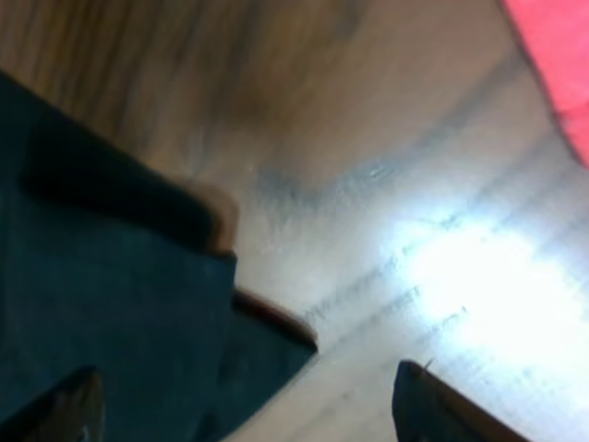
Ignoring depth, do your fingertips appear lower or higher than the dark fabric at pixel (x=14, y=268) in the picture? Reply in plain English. The fingertips are lower in the picture.
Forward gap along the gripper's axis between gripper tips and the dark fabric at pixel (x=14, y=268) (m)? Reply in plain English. Along the gripper's pointing direction, the dark fabric at pixel (x=14, y=268) lies ahead of the fingertips by 0.065 m.
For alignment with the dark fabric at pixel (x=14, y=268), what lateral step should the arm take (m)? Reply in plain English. The arm's lateral step to align the jaws with the dark fabric at pixel (x=14, y=268) is 0.082 m to the left.
